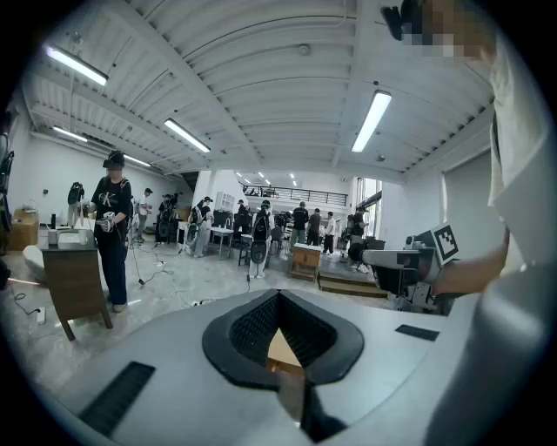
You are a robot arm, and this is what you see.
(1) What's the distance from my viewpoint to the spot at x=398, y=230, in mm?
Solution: It's roughly 3002 mm from the lens.
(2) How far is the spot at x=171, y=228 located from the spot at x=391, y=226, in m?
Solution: 7.316 m
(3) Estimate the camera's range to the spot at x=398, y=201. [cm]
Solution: That's 310.1 cm.
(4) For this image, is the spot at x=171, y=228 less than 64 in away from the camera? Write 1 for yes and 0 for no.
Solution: 0
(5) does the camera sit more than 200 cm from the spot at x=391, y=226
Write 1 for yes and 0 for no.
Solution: 1
